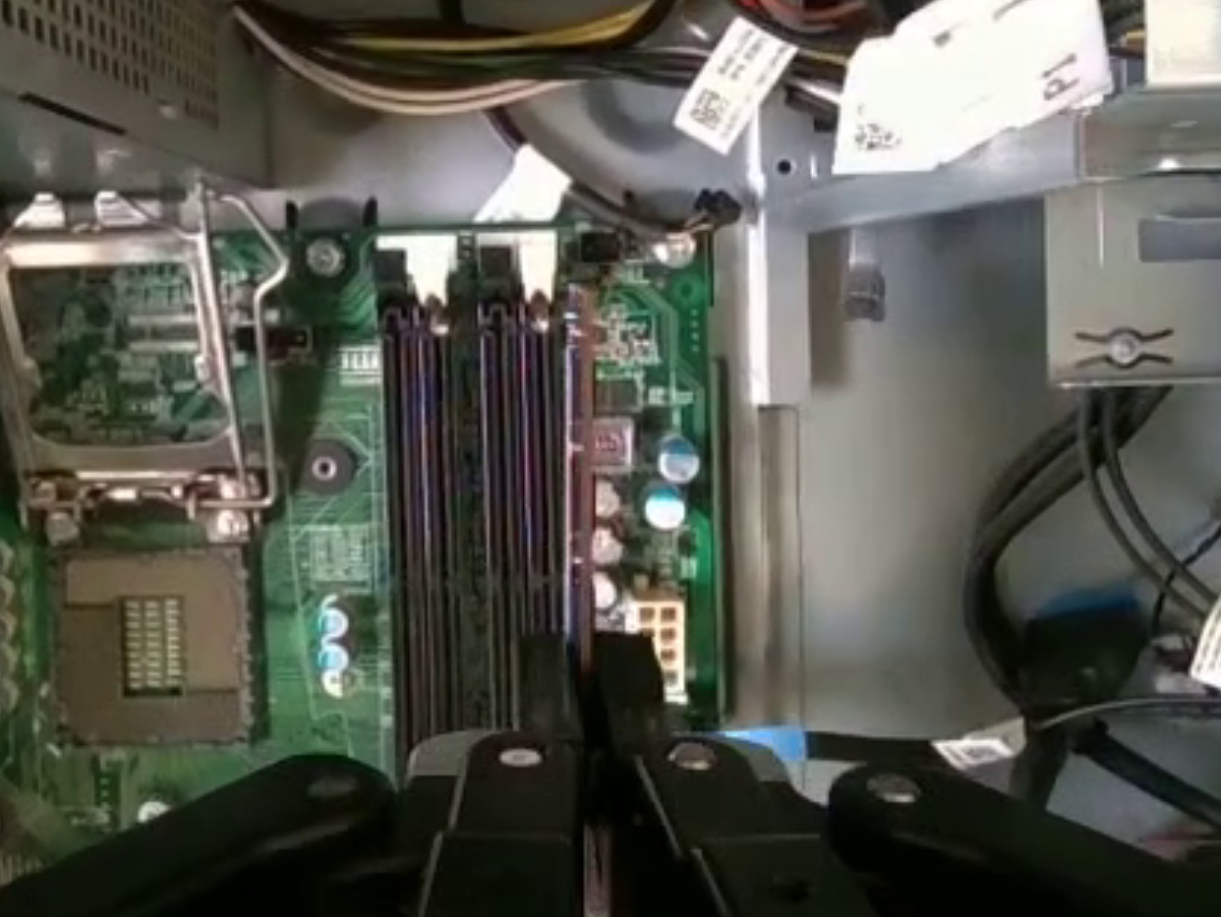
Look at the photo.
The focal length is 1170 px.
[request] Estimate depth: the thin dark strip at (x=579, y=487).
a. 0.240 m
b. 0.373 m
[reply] a. 0.240 m
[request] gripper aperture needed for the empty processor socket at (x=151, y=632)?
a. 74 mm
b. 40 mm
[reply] b. 40 mm
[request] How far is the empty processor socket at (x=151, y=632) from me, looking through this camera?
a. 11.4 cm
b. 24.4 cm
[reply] b. 24.4 cm
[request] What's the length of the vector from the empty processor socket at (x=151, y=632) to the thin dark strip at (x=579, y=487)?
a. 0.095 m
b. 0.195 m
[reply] a. 0.095 m
